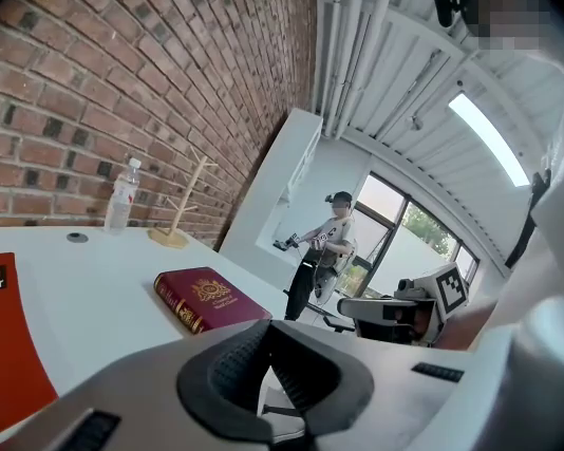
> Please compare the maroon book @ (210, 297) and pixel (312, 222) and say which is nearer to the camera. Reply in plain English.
The maroon book @ (210, 297).
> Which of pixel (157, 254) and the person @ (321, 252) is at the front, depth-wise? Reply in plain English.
Pixel (157, 254), it seems.
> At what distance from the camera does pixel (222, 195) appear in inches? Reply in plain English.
Estimated at 39.4 inches.
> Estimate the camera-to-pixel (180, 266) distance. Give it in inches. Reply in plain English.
15.7 inches or so.
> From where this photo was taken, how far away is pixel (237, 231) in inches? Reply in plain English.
Roughly 46.5 inches from the viewpoint.
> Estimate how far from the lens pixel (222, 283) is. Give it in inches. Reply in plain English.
About 13.8 inches from the camera.
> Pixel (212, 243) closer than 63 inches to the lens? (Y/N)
Y
